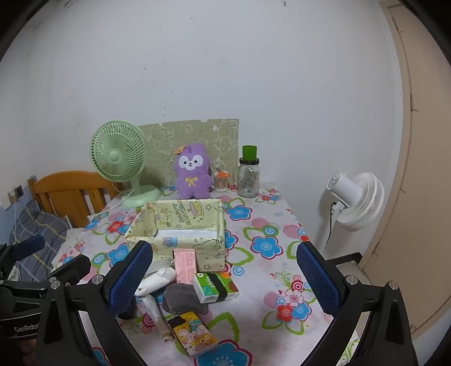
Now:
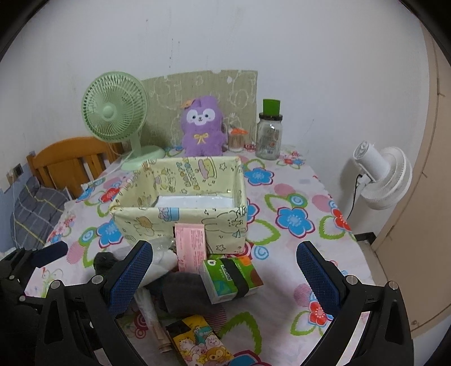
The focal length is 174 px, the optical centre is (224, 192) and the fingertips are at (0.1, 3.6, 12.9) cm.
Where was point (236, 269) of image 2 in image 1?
[218, 279]
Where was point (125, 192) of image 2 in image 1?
[134, 225]
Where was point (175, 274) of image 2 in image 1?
[174, 284]
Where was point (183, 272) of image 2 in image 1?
[180, 283]
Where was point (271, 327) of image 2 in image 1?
[246, 322]
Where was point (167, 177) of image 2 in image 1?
[165, 215]
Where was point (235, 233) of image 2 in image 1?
[216, 255]
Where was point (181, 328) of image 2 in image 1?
[179, 321]
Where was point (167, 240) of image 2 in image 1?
[167, 261]
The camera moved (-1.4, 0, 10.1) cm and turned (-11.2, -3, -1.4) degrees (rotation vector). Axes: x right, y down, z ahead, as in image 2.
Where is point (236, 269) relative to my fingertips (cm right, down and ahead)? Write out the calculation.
Match in image 1: (218, 279)
Lens distortion: too large to triangulate
Depth ≈ 20.5 cm
Right of the camera ≈ 1.5 cm
Down from the camera ≈ 9.7 cm
Offset = (right, down, depth) - fingertips = (1.5, 9.7, 20.5) - (0.1, 3.6, 12.9) = (1.4, 6.1, 7.6) cm
Between the fingers? no
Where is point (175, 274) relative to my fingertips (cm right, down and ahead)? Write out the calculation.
Match in image 1: (174, 284)
Lens distortion: too large to triangulate
Depth ≈ 20.2 cm
Right of the camera ≈ -6.3 cm
Down from the camera ≈ 10.6 cm
Offset = (right, down, depth) - fingertips = (-6.3, 10.6, 20.2) - (0.1, 3.6, 12.9) = (-6.4, 7.0, 7.3) cm
Between the fingers? no
